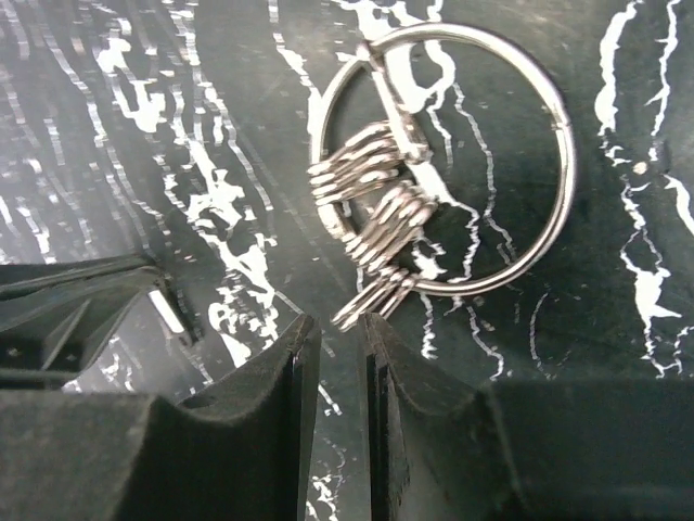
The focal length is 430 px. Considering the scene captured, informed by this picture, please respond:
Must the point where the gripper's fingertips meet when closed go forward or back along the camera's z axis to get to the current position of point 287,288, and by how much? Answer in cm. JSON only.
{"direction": "forward", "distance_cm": 4.6}

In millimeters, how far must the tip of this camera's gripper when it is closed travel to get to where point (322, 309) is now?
41

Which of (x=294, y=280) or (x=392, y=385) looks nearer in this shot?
(x=392, y=385)

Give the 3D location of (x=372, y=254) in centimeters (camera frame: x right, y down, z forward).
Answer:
(0.9, -0.4, 15.6)

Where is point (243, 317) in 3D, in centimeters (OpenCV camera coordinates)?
(-5.5, 2.8, 22.5)

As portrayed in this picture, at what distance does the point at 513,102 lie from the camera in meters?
0.113

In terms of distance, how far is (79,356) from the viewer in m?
0.247

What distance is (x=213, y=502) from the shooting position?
4.7 cm

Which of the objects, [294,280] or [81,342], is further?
[81,342]

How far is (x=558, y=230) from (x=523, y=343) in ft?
0.143

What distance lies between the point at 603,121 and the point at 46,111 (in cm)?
27.2

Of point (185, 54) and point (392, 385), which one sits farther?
point (185, 54)

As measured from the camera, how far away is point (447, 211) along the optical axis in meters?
0.137

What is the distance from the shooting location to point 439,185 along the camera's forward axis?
0.442 ft

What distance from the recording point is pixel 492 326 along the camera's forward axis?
5.82 inches

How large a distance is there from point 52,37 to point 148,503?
0.818ft

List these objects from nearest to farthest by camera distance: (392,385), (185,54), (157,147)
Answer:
(392,385), (185,54), (157,147)

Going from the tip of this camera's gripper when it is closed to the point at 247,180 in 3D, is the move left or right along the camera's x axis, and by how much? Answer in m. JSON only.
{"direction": "left", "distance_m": 0.034}

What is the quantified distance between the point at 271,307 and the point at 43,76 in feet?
0.565

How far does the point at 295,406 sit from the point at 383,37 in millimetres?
104

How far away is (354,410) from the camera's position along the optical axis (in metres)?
0.211

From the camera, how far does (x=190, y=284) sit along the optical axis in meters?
0.238

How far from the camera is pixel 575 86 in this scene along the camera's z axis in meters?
0.104

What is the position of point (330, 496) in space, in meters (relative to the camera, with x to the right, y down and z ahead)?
(-0.011, 0.144, 0.264)

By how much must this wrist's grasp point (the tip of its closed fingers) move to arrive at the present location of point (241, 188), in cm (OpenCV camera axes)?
(-3.7, -4.9, 3.3)

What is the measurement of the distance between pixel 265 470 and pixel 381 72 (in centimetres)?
11.3

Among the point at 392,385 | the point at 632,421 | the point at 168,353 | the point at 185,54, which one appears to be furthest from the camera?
the point at 168,353
